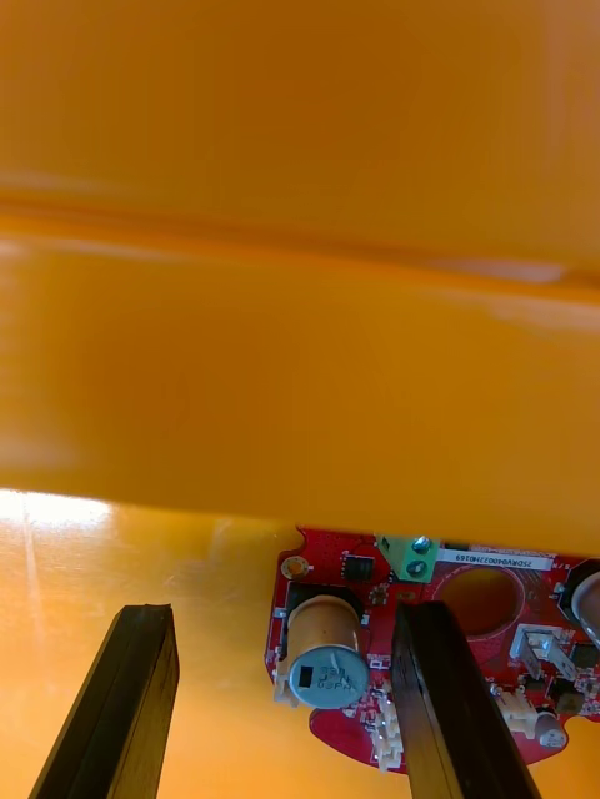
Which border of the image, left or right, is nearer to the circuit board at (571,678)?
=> right
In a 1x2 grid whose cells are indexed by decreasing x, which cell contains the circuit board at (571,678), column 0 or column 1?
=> column 0
